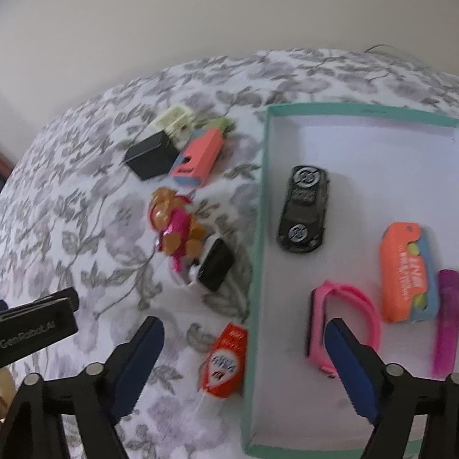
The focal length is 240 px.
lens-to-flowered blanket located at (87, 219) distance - 264 millimetres
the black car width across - 32 millimetres
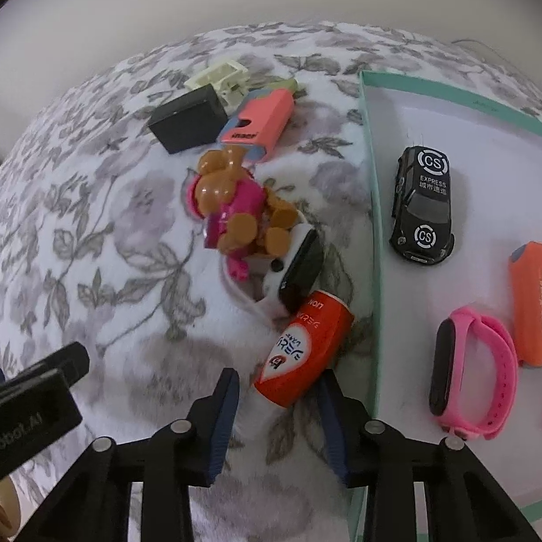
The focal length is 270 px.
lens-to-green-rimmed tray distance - 127 millimetres
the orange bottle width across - 23 millimetres
